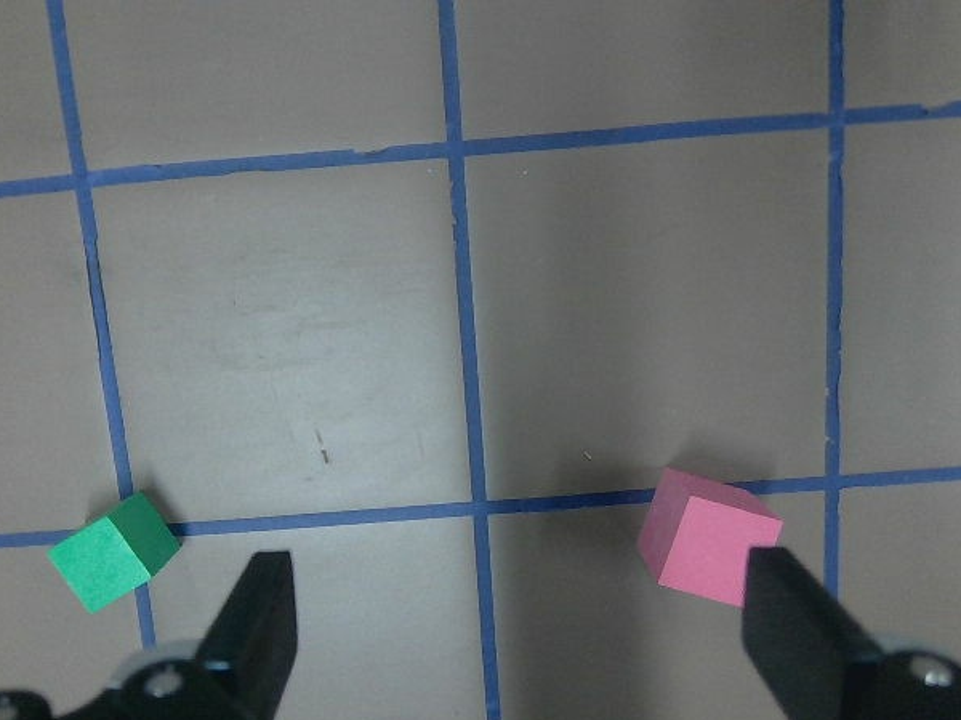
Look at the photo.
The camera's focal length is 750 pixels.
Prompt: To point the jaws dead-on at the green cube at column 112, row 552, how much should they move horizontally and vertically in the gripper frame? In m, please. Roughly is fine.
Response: Left 0.23 meters, then down 0.13 meters.

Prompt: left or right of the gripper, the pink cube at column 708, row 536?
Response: Right.

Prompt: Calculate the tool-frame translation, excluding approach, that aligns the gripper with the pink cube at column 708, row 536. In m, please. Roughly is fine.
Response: Right 0.13 meters, then down 0.11 meters.

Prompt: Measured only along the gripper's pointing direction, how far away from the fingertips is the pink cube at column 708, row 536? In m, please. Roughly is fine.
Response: 0.27 meters.

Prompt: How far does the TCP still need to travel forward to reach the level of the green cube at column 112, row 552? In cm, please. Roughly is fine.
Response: 28 centimeters.

